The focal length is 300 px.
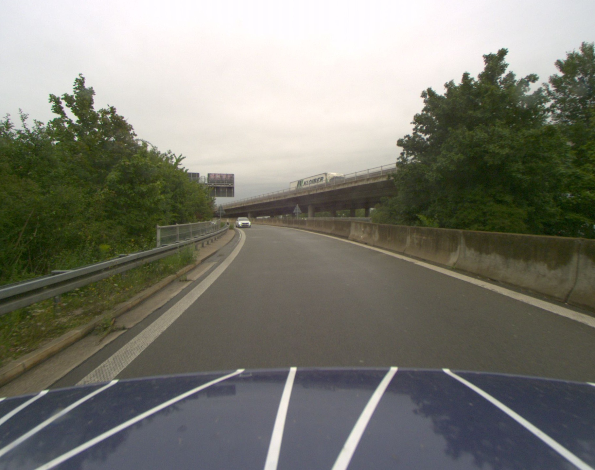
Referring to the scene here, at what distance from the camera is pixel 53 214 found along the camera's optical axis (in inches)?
285

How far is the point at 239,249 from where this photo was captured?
15433 mm

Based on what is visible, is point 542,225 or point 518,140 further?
point 542,225

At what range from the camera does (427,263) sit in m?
8.97

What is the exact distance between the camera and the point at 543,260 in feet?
17.1

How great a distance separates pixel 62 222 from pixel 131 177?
4744mm

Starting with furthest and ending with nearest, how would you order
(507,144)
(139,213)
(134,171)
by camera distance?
(139,213), (134,171), (507,144)

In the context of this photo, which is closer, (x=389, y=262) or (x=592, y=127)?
(x=389, y=262)

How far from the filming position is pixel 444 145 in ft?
37.2

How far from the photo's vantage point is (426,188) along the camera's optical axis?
1225 centimetres

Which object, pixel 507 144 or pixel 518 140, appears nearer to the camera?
pixel 507 144

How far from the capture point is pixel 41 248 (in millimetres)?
7086

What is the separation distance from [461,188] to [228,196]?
47.3m

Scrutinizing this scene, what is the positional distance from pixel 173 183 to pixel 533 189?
24.9m

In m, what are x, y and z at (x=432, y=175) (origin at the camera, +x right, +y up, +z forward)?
(4.92, 2.17, 10.85)

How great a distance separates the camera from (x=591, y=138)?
11.3 meters

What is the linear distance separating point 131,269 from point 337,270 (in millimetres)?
5469

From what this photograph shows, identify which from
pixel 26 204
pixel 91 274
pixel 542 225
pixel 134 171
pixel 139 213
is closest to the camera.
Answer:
pixel 91 274

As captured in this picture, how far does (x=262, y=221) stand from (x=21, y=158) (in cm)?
4488

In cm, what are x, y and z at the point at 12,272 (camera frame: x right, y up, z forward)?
(-614, -80, 640)

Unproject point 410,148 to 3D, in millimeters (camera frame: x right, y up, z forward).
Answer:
(4887, 3731, 12761)

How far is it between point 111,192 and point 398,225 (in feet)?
41.7

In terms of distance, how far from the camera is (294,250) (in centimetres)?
1390
